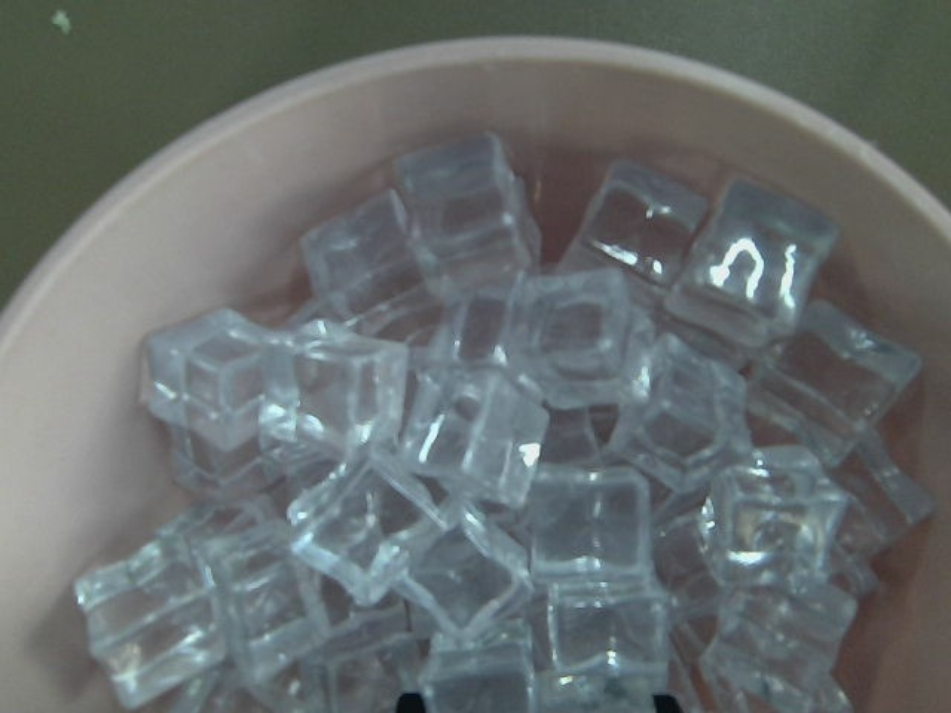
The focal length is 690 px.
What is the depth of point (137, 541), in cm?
15.3
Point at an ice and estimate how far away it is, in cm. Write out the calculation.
Position in the image: (748, 275)
Edges: (719, 335), (788, 196)
Size in the image = √((788 − 719)² + (335 − 196)²) = 155 px
Actual size ≈ 2.9 cm
Distance from the camera = focal length × actual size ÷ size in the image = 690 × 2.9 ÷ 155 = 12.9 cm
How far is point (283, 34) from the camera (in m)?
0.201
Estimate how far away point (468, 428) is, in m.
0.138
